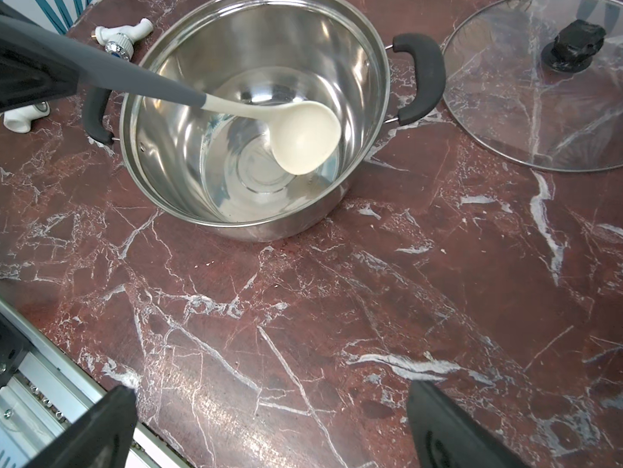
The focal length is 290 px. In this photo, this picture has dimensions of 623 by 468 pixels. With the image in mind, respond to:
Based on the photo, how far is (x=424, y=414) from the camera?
0.092 m

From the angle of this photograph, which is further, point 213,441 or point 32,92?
point 213,441

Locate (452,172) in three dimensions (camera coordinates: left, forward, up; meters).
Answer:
(-0.157, 0.359, 0.066)

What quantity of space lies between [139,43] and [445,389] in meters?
0.640

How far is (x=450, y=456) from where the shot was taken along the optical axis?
0.083m

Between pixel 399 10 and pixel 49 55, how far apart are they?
0.465m

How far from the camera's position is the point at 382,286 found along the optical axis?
324 millimetres

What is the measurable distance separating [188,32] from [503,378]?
0.458m

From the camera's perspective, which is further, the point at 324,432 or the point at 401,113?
the point at 324,432

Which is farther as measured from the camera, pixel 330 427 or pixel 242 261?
pixel 242 261

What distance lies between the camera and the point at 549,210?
0.340m

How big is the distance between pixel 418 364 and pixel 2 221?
591 mm

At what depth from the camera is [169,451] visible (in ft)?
0.929

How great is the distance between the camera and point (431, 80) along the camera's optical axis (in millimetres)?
246

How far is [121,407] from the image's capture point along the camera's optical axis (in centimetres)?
8.2

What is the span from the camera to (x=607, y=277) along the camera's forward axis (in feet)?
1.044

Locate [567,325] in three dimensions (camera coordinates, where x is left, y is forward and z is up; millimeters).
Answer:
(-231, 307, -78)

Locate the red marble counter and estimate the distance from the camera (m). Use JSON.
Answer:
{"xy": [308, 289], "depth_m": 0.326}
